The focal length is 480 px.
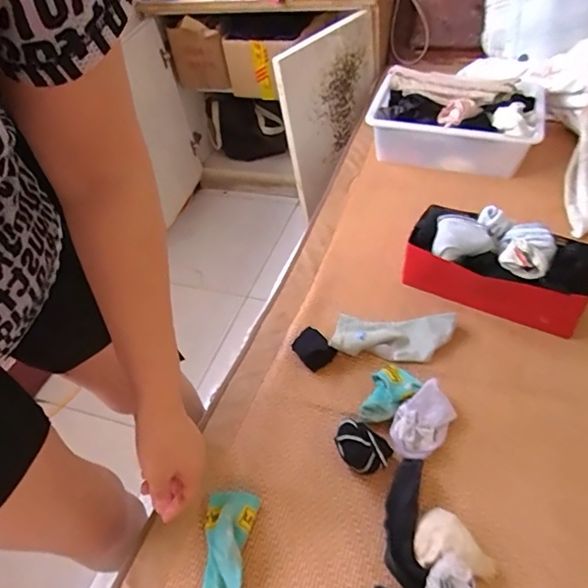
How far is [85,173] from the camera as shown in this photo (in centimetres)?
34.7

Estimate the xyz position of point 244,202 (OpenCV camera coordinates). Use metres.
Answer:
(-0.192, -0.356, 1.851)

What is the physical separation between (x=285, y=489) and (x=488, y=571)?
250mm

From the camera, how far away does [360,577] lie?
1.782 ft

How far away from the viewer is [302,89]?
1231 mm

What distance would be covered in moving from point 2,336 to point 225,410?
14.09 inches

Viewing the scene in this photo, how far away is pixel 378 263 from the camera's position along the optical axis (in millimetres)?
885

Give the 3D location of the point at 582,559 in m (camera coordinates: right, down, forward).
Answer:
(0.322, 0.296, 0.531)

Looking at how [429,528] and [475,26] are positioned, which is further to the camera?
[475,26]

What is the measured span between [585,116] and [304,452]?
911 millimetres

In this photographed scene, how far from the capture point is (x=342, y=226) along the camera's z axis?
37.49 inches

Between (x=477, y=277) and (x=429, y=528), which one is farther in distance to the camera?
(x=477, y=277)

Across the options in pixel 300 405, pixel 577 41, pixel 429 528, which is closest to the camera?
pixel 429 528

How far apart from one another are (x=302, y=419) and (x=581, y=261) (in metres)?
0.484

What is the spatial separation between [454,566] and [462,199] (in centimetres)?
72.8

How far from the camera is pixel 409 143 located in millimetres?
1064

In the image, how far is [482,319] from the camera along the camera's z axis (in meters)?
0.781

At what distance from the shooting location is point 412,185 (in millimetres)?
1034

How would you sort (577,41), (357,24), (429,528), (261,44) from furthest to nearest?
(261,44)
(357,24)
(577,41)
(429,528)

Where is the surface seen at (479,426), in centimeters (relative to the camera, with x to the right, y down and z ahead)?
(25.4, 18.2, 65.3)

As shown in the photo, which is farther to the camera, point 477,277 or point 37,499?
point 477,277

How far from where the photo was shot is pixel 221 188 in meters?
1.864

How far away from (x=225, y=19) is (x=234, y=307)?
87.2 cm
